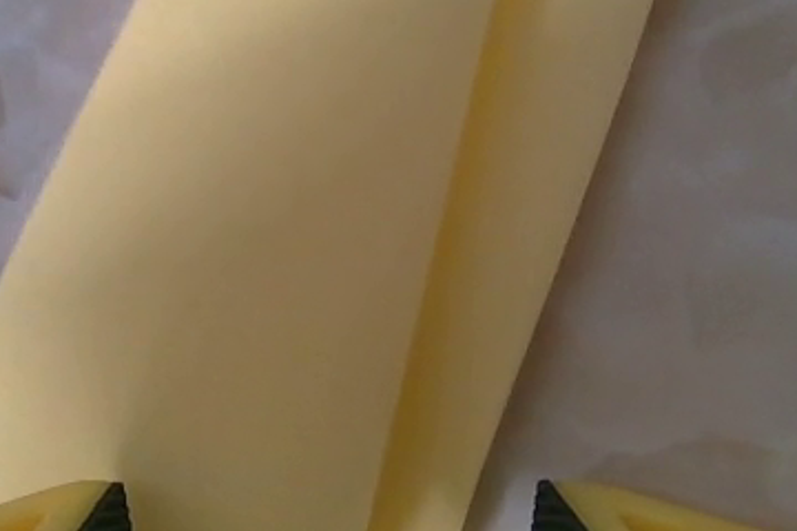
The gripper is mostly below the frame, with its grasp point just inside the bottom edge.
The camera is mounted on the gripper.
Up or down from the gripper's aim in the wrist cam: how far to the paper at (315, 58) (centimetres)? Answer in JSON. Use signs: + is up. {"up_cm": 4.3}
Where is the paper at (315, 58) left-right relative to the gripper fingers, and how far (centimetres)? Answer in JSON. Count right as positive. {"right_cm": -0.2}
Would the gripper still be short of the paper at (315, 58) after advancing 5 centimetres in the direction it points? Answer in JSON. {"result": false}
